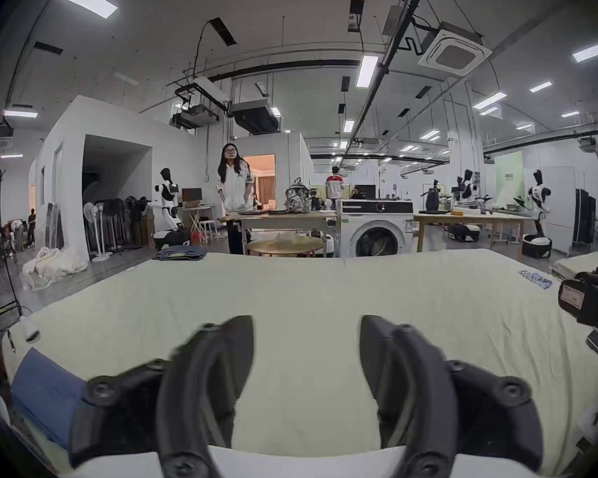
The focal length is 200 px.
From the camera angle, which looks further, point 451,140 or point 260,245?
point 451,140

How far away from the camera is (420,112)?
5676 mm

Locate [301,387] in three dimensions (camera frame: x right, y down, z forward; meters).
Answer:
(0.003, 0.255, 0.281)

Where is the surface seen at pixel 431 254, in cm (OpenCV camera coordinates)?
(72.9, 9.6, 94.2)

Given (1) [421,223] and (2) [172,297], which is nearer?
(2) [172,297]

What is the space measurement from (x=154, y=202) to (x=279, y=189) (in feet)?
13.114

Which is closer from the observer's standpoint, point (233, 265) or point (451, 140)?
point (233, 265)

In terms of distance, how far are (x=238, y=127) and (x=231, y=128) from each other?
1.468 ft

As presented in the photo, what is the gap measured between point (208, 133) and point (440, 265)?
6886 millimetres

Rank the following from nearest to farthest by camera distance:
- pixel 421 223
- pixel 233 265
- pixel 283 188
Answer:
pixel 233 265, pixel 421 223, pixel 283 188

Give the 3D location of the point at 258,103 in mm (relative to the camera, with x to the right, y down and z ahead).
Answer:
(-1115, -3616, 4479)

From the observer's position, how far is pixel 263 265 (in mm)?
920

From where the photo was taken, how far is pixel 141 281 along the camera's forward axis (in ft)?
2.055

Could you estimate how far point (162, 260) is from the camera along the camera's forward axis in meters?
0.879

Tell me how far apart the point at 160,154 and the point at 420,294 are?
5772 mm

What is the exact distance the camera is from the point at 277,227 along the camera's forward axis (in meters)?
1.680

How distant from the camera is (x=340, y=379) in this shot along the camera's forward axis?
295 millimetres

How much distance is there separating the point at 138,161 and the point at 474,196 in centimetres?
794.2

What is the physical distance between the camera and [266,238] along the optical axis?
2137 millimetres

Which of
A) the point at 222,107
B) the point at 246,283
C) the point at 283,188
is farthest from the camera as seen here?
the point at 283,188

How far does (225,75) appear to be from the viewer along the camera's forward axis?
3158 mm

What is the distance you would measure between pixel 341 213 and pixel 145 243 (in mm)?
4534

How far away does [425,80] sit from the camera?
4.583 meters
